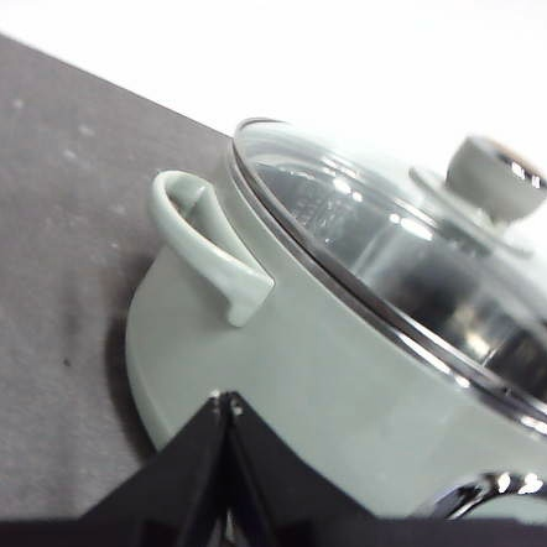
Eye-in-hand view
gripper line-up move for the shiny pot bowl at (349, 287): right by 1.6 in, up by 0.3 in
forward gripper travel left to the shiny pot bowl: 2.5 in
